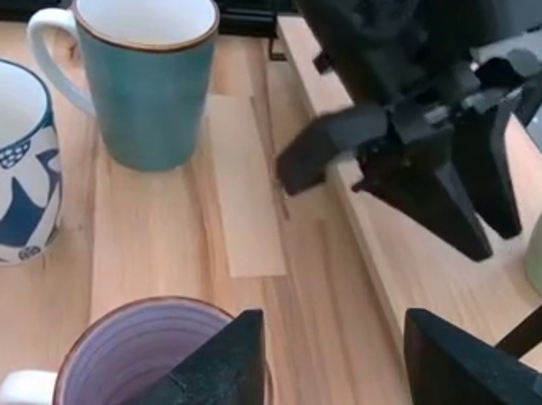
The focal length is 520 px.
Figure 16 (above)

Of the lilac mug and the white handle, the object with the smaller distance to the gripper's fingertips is the lilac mug.
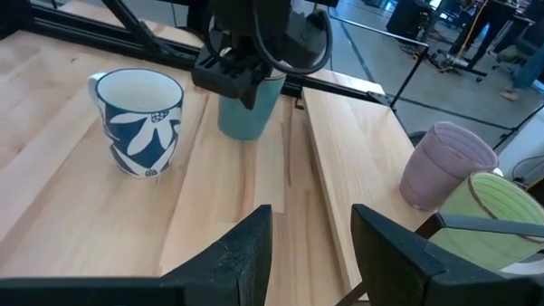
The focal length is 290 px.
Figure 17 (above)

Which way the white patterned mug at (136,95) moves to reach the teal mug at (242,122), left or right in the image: right.
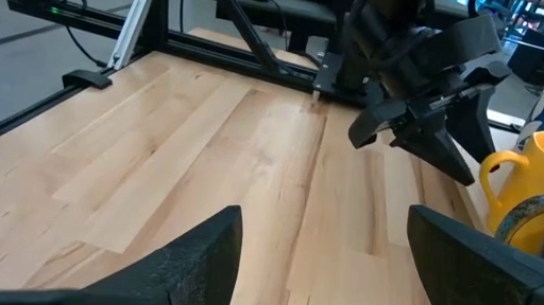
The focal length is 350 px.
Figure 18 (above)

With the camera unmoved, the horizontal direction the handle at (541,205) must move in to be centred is left.
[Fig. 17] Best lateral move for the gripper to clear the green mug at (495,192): left.
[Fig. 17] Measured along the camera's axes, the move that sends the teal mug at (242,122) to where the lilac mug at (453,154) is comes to 257 millimeters right, 50 millimeters down and 103 millimeters back.
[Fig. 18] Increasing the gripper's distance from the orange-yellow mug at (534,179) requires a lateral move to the left.
